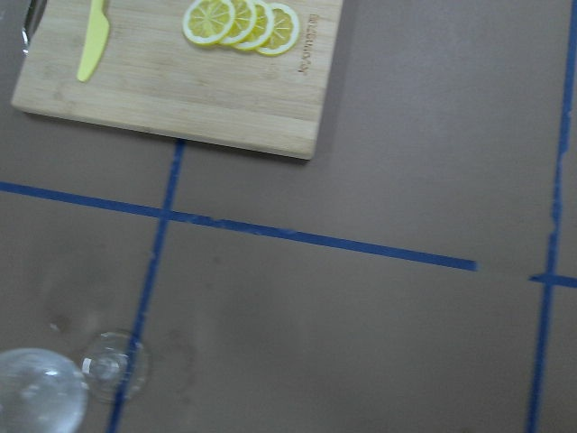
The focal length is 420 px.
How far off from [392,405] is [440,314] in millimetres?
99

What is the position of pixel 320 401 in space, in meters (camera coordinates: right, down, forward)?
(0.030, 0.181, 0.404)

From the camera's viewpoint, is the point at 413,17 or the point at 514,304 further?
the point at 413,17

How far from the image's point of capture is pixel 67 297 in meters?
0.428

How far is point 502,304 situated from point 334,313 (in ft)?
0.546

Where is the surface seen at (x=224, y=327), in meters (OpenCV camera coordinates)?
(-0.066, 0.113, 0.418)

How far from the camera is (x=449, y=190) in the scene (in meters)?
0.432

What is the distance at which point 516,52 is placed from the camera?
1.485ft

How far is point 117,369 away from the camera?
41.5 cm

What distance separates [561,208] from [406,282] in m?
0.177

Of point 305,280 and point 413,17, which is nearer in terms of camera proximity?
point 305,280

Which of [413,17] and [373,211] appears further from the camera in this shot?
[413,17]

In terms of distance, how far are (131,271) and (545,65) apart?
0.493 m

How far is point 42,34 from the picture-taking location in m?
0.457

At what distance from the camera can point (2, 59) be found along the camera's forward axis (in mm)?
473

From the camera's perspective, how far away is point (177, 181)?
44.3 cm

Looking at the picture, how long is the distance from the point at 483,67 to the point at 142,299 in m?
0.437

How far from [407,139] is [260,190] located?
16.5cm

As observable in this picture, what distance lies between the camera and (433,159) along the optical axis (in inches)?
17.22

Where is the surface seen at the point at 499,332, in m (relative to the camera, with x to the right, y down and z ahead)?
(0.205, 0.115, 0.408)

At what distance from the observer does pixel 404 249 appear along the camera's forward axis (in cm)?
42.4
